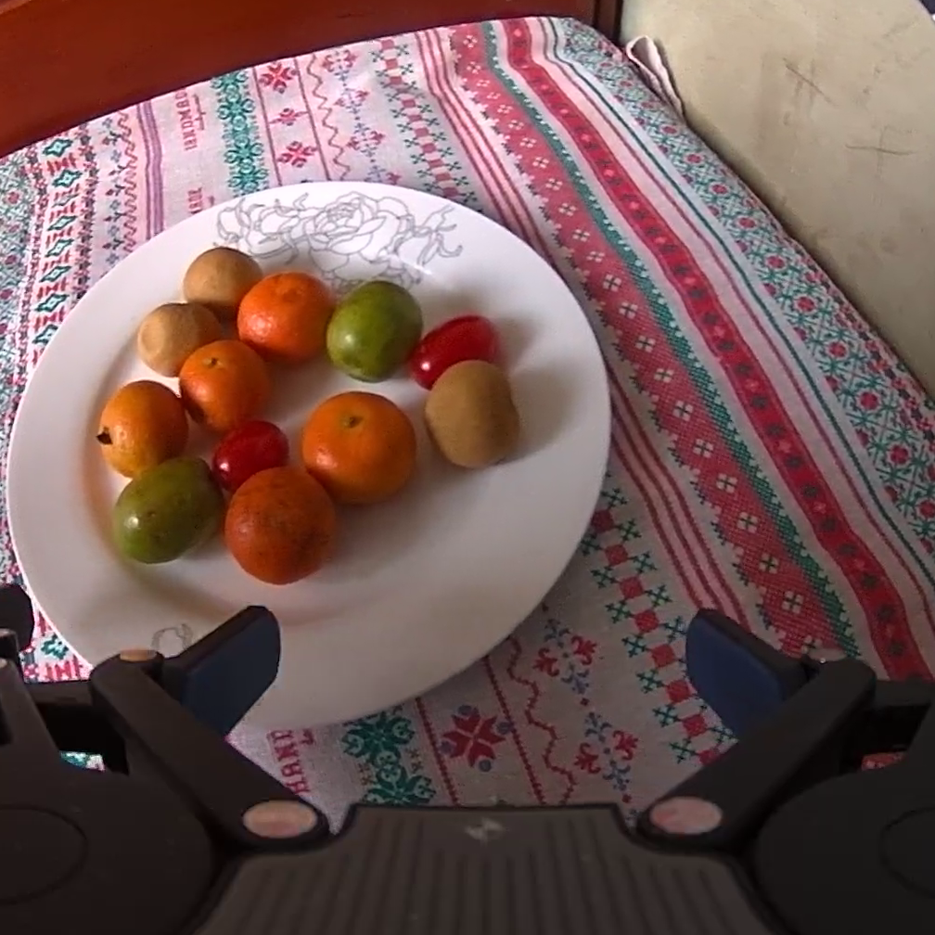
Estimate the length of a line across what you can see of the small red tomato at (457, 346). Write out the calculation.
True size ≈ 3.0 cm
Opposite edges: (409, 366), (495, 331)
Apparent size = √((495 − 409)² + (366 − 331)²) = 93 px
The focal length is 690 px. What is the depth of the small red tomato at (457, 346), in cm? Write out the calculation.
Distance from the camera = focal length × true size / apparent size = 690 × 3.0 / 93 = 22.3 cm
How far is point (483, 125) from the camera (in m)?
0.299
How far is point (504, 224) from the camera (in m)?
0.270
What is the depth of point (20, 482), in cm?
19.7
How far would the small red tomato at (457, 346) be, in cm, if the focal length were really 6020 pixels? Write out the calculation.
Distance from the camera = focal length × true size / apparent size = 6020 × 3.0 / 93 = 194.2 cm
